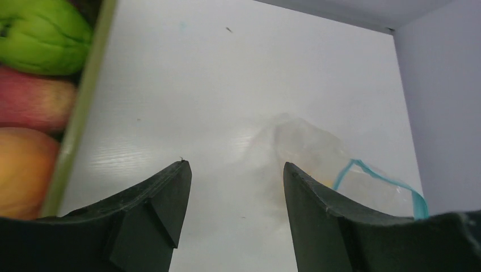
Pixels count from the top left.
Which way must you shift to be aligned with the peach near 29,148: left or right? Hmm, left.
